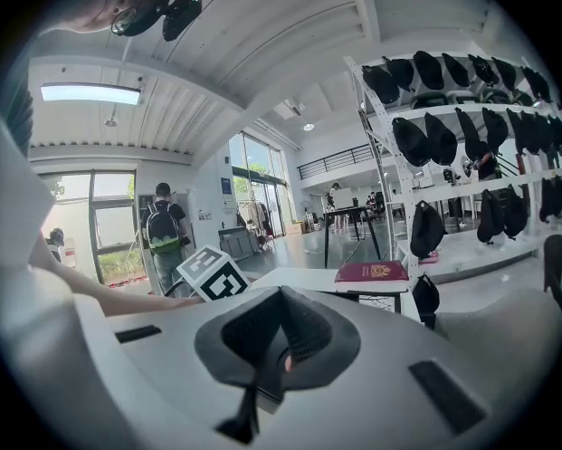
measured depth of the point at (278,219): 492.5 cm.
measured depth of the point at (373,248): 193.5 cm.
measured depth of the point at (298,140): 543.6 cm.
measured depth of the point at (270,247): 369.6 cm.
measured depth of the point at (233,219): 339.5 cm.
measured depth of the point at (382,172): 94.4 cm.
